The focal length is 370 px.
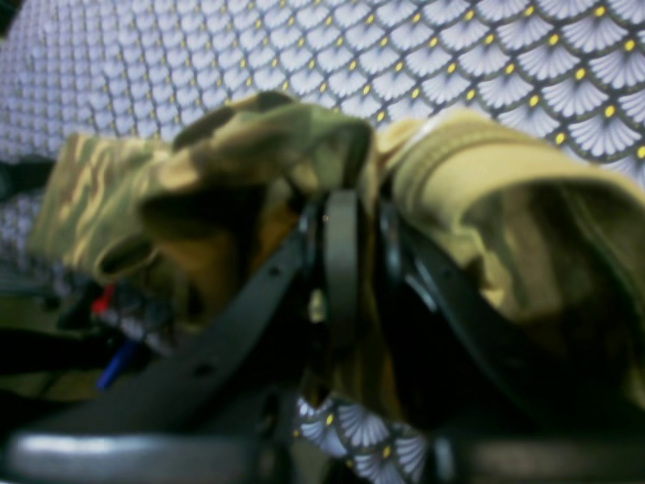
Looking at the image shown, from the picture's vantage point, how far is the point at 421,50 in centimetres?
25.4

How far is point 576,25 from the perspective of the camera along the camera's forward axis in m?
0.204

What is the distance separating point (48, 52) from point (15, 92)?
0.252ft

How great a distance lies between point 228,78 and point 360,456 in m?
0.324

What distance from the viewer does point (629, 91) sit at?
0.182 metres

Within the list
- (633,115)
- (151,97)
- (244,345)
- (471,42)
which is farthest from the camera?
(151,97)

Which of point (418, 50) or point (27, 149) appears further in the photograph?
point (27, 149)

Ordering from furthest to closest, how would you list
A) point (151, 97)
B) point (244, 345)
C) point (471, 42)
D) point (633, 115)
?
1. point (151, 97)
2. point (471, 42)
3. point (633, 115)
4. point (244, 345)

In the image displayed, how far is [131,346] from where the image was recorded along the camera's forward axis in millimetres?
381

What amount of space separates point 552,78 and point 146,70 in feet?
1.306

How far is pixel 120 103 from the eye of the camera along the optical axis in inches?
16.67

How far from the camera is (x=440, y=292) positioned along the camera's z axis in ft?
0.238

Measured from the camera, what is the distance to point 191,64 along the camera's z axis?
38.1cm

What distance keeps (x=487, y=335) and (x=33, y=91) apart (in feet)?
2.169

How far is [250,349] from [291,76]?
293 mm

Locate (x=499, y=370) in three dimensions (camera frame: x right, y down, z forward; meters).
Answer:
(0.028, 0.020, 0.054)

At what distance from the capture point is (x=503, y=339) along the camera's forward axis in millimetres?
61

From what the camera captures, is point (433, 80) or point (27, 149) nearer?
point (433, 80)

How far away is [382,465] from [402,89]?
0.783ft

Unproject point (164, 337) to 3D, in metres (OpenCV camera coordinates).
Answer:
(-0.123, 0.075, 0.306)

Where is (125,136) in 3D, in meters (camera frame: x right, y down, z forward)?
(-0.200, -0.109, 0.403)

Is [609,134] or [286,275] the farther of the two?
[609,134]

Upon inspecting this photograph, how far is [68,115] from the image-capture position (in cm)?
47.1
